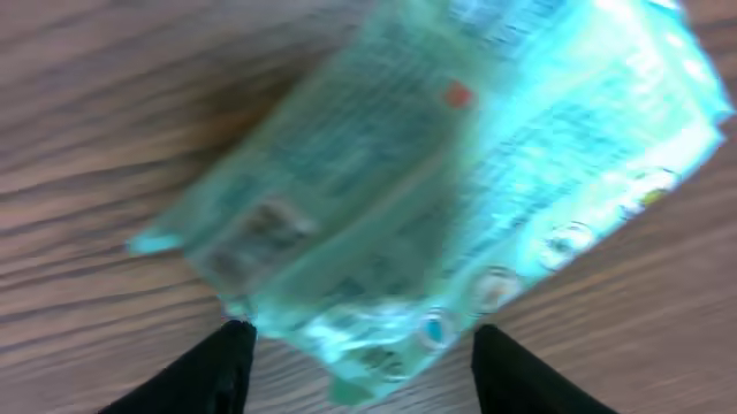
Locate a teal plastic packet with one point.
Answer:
(448, 173)

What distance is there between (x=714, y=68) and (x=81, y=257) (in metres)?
0.190

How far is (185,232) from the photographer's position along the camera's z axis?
102mm

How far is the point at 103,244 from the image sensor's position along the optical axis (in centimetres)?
10.4

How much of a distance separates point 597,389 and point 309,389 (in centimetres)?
10.8

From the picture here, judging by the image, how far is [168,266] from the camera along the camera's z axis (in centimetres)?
10.8

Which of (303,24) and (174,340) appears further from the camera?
(174,340)

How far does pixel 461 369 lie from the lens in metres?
0.130

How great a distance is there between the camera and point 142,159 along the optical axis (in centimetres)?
9.9

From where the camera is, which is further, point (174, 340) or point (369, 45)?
point (174, 340)

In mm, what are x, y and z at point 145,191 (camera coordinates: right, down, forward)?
(-60, -4, 101)

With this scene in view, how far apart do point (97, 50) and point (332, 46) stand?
5.7 centimetres

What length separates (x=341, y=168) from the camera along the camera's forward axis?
9.4 cm

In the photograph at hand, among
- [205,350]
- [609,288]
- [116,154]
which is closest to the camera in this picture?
[205,350]

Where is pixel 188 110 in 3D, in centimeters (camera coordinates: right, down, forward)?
(-4.6, -2.4, 9.6)

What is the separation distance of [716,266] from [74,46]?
0.671 ft

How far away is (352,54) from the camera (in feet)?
0.309

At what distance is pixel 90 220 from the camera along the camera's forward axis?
0.102 metres
